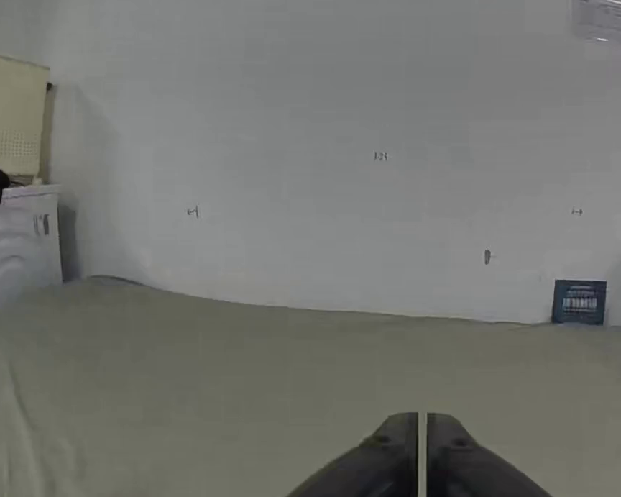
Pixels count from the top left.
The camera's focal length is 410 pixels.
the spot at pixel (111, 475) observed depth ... 475 millimetres
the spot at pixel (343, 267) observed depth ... 1259 millimetres
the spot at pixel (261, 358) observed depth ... 872 millimetres
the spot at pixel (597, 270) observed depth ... 1021 millimetres
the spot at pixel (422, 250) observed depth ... 1179 millimetres
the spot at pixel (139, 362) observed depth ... 824 millimetres
